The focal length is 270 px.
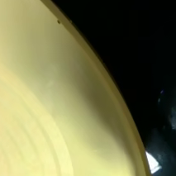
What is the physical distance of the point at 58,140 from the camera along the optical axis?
11.5cm

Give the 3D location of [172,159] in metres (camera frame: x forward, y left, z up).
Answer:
(0.120, -0.040, -0.034)

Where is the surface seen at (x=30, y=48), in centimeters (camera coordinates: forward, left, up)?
(10.5, 2.0, 1.4)

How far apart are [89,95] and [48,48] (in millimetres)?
22

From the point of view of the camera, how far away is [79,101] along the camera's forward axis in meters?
0.107

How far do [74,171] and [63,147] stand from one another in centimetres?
1.2

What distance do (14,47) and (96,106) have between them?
36mm

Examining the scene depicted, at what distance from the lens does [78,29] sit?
0.104 metres

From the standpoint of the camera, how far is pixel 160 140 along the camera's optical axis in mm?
117

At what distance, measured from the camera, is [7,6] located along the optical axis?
101 mm

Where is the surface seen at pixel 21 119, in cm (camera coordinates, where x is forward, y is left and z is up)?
(11.6, 2.6, -1.3)

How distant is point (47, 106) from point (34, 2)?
38mm

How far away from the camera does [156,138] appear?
0.385ft

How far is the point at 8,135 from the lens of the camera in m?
0.121

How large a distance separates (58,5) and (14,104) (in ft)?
0.139

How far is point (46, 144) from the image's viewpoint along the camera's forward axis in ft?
0.385

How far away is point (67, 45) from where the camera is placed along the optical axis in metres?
0.101
